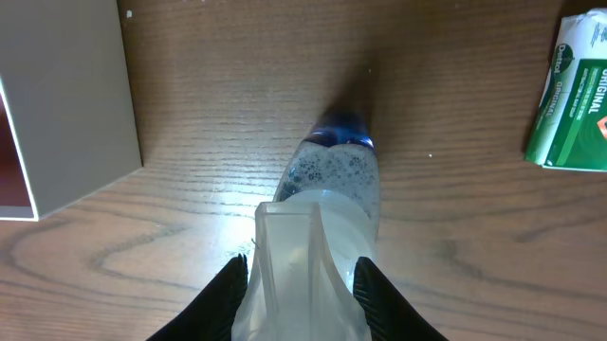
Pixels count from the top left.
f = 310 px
**Question:** Not the pixel distance, the real one: how far is the point at <434, 242> from the point at <344, 320>?
[A] 13.4 in
[B] 7.5 in
**Answer:** B

**Question:** Check: the point at <121, 322> nearer than 6 in to camera?
[A] No
[B] Yes
**Answer:** A

**Question:** please estimate depth for the point at <103, 91>
[A] 11.7 in
[B] 7.9 in
**Answer:** B

**Question:** Estimate the true distance between the point at <121, 322> and the point at <103, 91>.
[A] 9.3 in
[B] 5.9 in
**Answer:** A

**Question:** How far is the point at <232, 60> from where the picture was taken?
[A] 17.0 in
[B] 68.9 in
[C] 34.2 in
[D] 8.4 in
**Answer:** D

**Question:** Need to know the nearer one: the point at <344, 320> or the point at <434, 242>.
[A] the point at <434, 242>
[B] the point at <344, 320>
**Answer:** B

**Question:** I'd like the distance from the camera to the point at <597, 247>.
[A] 12.5 in
[B] 18.1 in
[C] 8.7 in
[D] 6.0 in
**Answer:** C

